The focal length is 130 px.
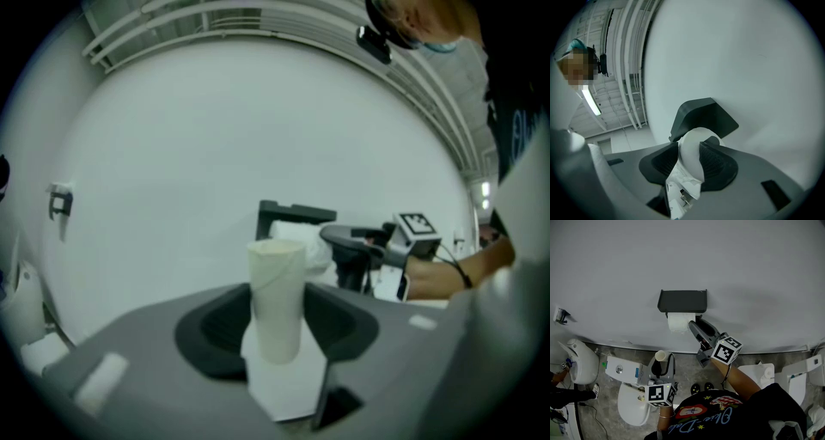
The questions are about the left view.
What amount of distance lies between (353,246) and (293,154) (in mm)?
316

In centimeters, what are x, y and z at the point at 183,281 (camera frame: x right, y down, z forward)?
(-24.2, 16.2, 27.7)

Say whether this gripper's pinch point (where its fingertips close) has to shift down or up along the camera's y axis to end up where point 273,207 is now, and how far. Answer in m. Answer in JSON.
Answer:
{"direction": "up", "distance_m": 0.076}

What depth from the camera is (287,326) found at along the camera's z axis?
0.268 ft

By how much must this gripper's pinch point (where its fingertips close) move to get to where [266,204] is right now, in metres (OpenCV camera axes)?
(-0.027, -0.082, 0.129)

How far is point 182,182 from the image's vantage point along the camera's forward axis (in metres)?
0.309

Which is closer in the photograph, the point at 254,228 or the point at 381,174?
the point at 254,228

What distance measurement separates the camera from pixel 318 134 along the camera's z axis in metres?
0.394

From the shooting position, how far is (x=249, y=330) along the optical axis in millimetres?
283

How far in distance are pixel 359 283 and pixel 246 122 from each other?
0.507 meters

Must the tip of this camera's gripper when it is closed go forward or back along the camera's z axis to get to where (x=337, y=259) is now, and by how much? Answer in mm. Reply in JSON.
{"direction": "forward", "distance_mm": 90}

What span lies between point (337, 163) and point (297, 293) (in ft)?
1.418

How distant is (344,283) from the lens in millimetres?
185

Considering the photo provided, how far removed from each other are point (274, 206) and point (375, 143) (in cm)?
56.7

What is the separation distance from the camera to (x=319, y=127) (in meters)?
0.400

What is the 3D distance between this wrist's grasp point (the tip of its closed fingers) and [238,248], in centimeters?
22.6

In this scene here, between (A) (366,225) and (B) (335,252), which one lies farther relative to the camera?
(A) (366,225)

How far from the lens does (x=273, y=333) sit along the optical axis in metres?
0.083

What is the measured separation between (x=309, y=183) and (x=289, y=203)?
89mm

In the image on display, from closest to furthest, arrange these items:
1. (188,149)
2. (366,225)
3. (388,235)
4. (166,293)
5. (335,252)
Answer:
(388,235) < (335,252) < (166,293) < (188,149) < (366,225)

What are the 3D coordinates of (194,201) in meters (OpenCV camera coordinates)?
(-0.219, -0.050, 0.309)

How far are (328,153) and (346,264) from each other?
360 mm

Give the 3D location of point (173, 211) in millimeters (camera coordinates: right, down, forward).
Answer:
(-278, -21, 296)

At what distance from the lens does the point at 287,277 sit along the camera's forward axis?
0.079 metres

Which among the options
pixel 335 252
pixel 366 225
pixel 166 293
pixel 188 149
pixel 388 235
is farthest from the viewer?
pixel 366 225

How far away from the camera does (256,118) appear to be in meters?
0.367

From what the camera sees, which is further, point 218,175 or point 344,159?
point 344,159
